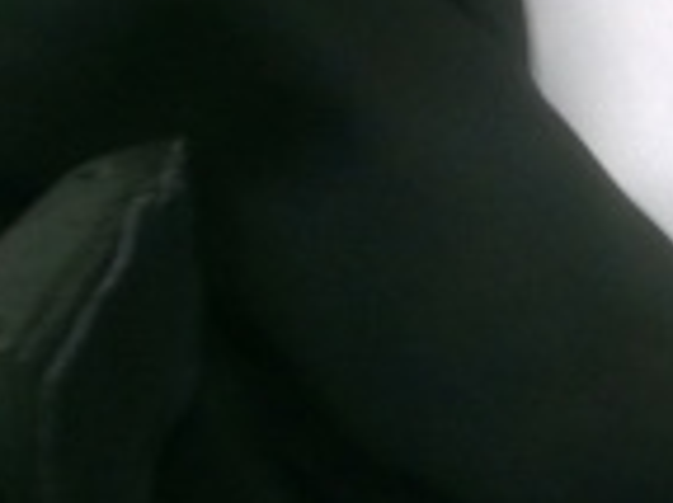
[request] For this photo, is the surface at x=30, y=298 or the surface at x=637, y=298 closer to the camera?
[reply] The nearer one is the surface at x=30, y=298.
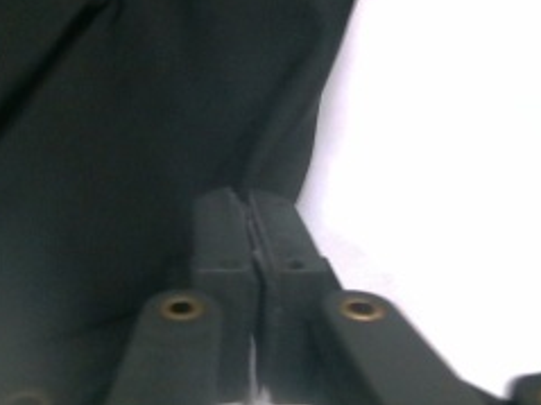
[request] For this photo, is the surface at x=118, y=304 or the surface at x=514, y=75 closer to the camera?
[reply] The nearer one is the surface at x=118, y=304.
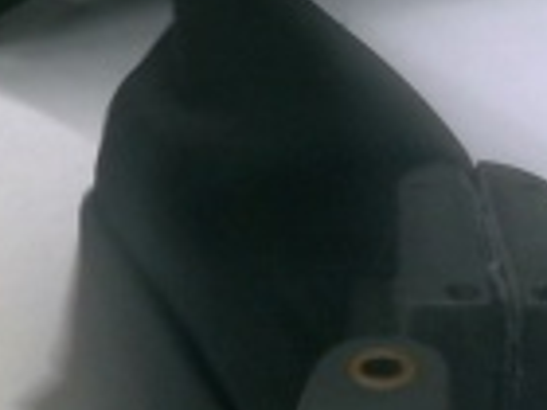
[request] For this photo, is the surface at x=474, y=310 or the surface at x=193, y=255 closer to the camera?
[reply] The nearer one is the surface at x=474, y=310.
